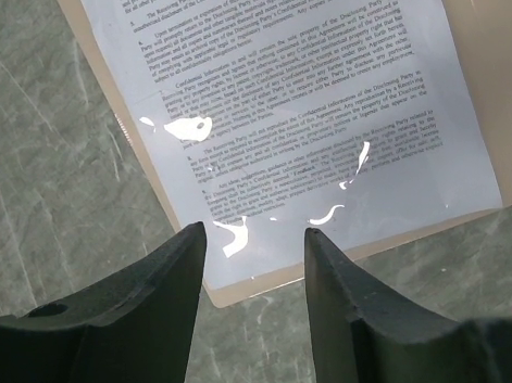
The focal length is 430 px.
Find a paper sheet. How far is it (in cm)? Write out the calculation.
Position in the image: (279, 52)
Endpoints: (128, 106), (444, 14)
Size in the image = √((444 − 128)² + (106 − 14)²) = 329 px
Physical size ≈ 20.8 cm
Depth = focal length × physical size ÷ size in the image = 430 × 20.8 ÷ 329 = 27.2 cm
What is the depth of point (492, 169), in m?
0.268
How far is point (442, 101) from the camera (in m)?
0.261
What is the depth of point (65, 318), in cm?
6.8
